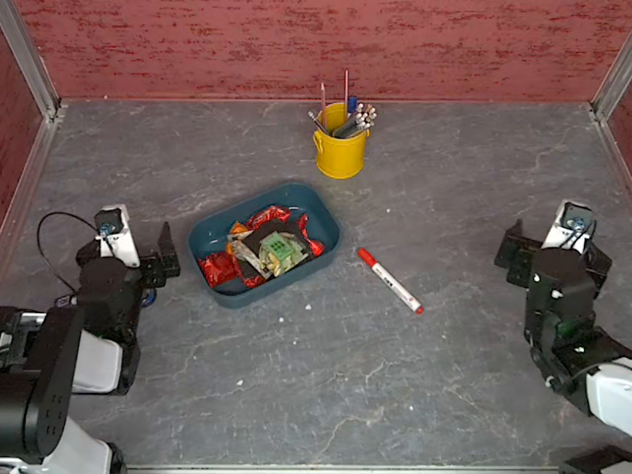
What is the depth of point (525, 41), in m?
1.15
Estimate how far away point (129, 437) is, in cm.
82.0
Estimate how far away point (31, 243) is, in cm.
103.0
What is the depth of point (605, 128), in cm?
126.5
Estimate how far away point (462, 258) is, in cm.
101.2
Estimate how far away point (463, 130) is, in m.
1.19
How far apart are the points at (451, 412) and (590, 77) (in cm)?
77.1
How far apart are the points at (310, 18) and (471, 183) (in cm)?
44.1
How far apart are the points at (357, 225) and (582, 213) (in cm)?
41.0
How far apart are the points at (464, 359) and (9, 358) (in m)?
0.65
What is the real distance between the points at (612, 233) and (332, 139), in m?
0.53
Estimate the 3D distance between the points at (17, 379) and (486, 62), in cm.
102.1
